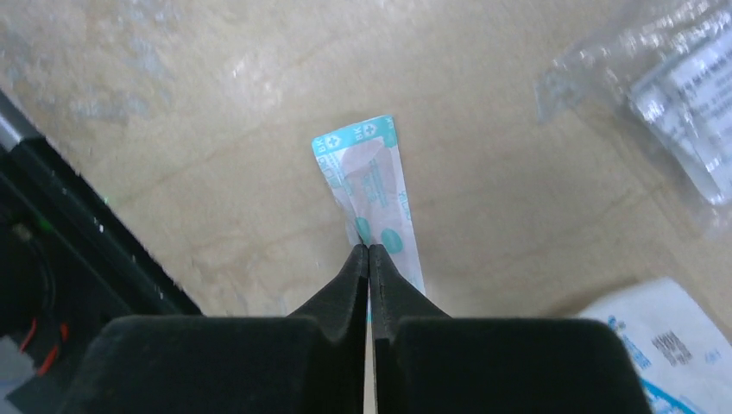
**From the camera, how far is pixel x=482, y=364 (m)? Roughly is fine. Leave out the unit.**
0.03

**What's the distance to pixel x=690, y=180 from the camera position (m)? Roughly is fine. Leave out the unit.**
0.13

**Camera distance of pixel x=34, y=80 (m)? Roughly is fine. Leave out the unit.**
0.15

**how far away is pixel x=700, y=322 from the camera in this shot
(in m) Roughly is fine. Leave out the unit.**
0.13

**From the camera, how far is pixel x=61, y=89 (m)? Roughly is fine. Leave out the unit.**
0.15

